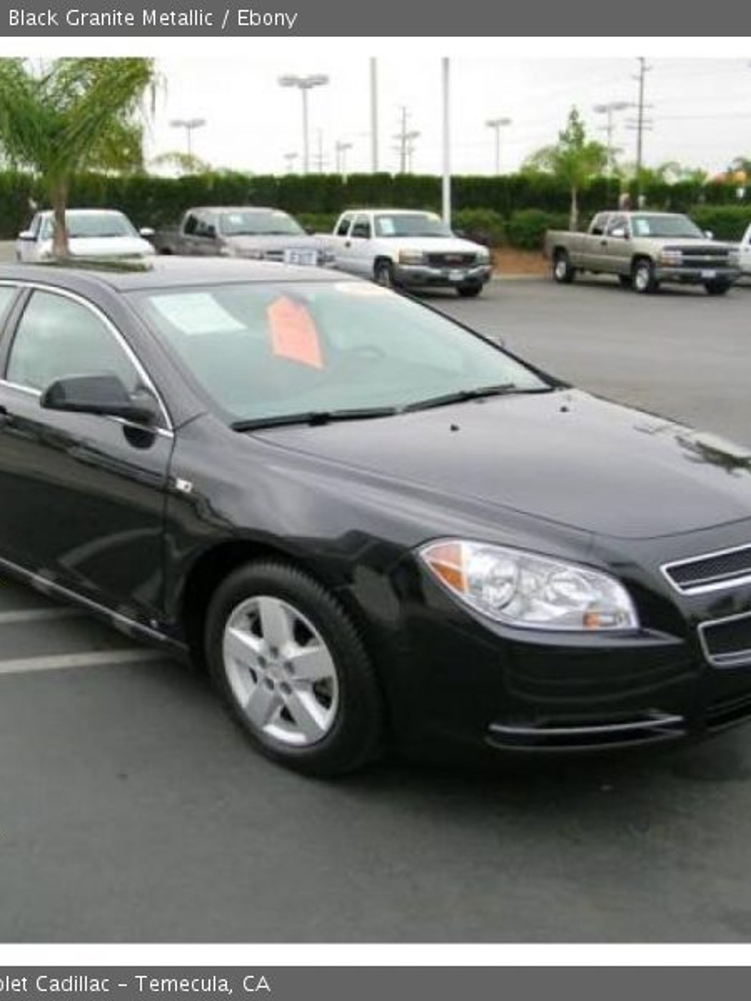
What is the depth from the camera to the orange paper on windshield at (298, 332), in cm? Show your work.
Opposite edges: (285, 295), (300, 364)
Physical size parallel to the image plane: about 27.7 cm
Apparent size = sqrt((300 - 285)^2 + (364 - 295)^2) = 71 px
Focal length: about 1210 px
Distance = focal length * physical size / apparent size = 1210 * 27.7 / 71 = 472.1 cm
